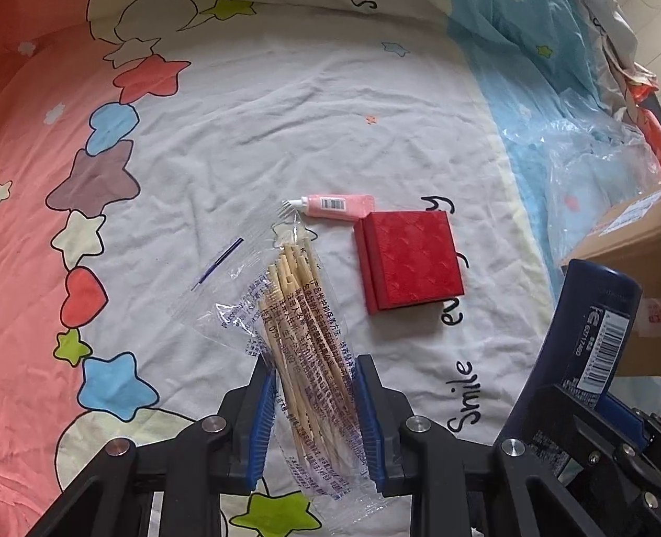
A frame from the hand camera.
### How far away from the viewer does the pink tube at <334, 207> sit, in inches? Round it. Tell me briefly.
Close to 10in.

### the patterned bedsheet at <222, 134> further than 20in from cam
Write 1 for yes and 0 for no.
0

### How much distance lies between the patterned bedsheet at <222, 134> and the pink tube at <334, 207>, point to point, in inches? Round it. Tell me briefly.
It's about 5in.

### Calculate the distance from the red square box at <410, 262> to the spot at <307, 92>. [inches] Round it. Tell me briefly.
They're about 8in apart.

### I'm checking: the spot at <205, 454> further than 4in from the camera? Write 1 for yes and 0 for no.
0

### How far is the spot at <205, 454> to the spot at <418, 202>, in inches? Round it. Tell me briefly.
Estimated: 10in.

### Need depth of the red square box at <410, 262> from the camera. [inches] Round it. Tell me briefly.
About 9in from the camera.

